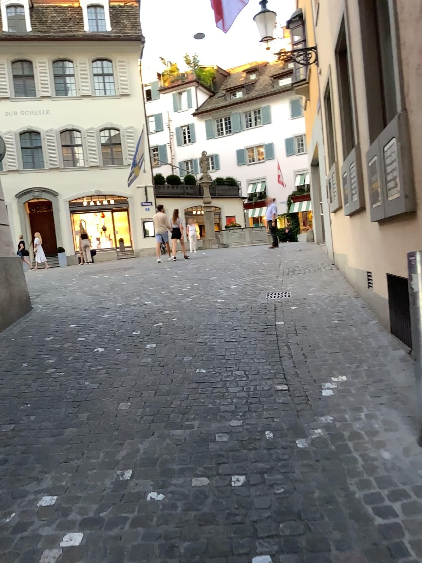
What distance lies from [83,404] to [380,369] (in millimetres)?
2345

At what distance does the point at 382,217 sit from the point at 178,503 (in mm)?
2952

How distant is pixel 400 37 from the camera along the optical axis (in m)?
3.25

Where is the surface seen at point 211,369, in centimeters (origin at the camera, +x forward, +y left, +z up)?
(409, -1, -82)

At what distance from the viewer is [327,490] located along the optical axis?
2293 mm

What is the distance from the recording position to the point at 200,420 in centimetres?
316

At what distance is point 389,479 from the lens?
2.33m

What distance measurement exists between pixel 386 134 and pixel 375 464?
2.49m

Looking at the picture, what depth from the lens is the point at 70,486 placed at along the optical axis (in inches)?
98.6

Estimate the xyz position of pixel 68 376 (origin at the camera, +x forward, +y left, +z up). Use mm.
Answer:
(4207, 1279, -908)

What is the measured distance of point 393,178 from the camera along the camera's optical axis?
3.66 meters

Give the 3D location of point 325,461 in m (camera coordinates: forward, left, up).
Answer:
(2.54, -0.63, -1.01)

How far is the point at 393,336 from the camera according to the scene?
4531 mm

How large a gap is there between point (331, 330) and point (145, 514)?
319 cm

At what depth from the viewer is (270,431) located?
294 cm

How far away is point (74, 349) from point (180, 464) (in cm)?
266

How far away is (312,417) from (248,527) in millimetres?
1126

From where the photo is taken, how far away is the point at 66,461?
9.06 ft
